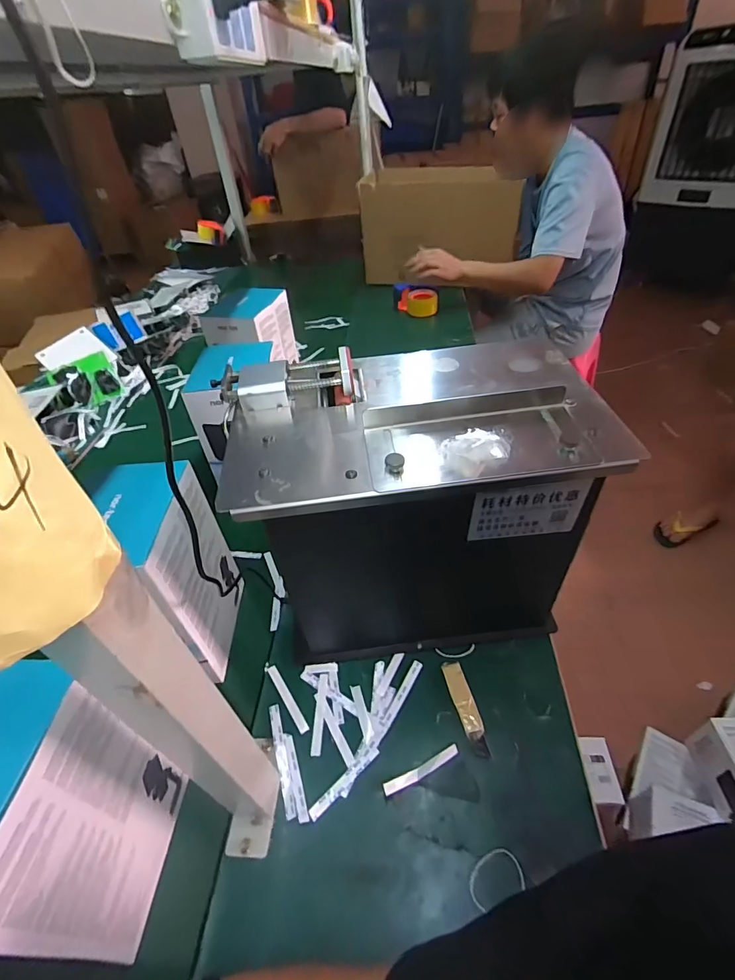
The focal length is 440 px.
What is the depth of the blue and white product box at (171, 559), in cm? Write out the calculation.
Edge pixels: (104, 478), (226, 675)
Physical size parallel to the image plane ≈ 27.0 cm
Size in pixels = √((226 − 104)² + (675 − 478)²) = 232 px
Depth = focal length × physical size / size in pixels = 440 × 27.0 / 232 = 51.2 cm
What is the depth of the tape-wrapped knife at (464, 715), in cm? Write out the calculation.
Edge pixels: (447, 662), (485, 758)
Physical size parallel to the image plane ≈ 11.5 cm
Size in pixels = √((485 − 447)² + (758 − 662)²) = 103 px
Depth = focal length × physical size / size in pixels = 440 × 11.5 / 103 = 49.1 cm
